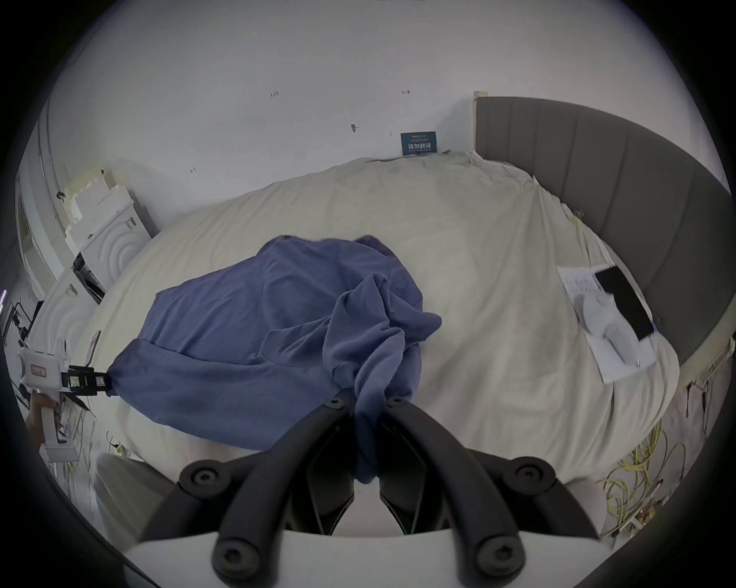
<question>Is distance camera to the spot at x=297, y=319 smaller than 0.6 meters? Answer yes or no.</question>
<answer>yes</answer>
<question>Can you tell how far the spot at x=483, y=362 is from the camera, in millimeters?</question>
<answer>I'd say 217 millimeters.</answer>
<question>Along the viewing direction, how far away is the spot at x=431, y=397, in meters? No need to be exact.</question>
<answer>Roughly 0.21 meters from the viewpoint.</answer>
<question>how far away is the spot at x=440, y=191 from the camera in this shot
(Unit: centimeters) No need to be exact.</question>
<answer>Somewhere near 51 centimeters.</answer>
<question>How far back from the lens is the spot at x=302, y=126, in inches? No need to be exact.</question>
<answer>The depth is 33 inches.</answer>
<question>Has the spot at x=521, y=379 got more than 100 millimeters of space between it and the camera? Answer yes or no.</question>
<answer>yes</answer>
